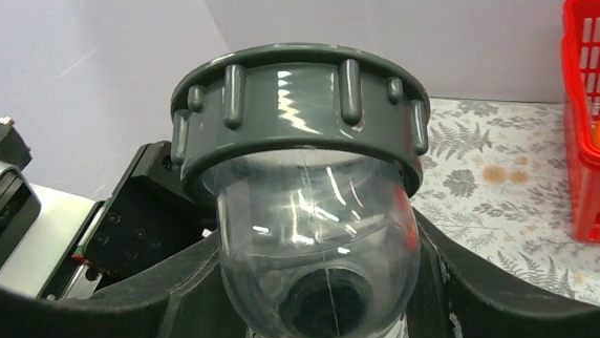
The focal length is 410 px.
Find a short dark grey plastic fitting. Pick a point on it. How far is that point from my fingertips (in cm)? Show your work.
Where the fingertips would meet: at (328, 217), depth: about 14.9 cm
Short dark grey plastic fitting: at (272, 97), depth: about 8.7 cm
Forward = object depth - fingertip depth = 8.7 - 14.9 = -6.2 cm
Right of the fingertips: about -1.1 cm
Down from the fingertips: about -3.3 cm
Straight-line distance = sqrt(forward^2 + right^2 + down^2) = sqrt((-6.2)^2 + (-1.1)^2 + (-3.3)^2) = 7.1 cm
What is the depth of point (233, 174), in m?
0.096
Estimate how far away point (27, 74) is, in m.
0.616
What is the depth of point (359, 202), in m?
0.088
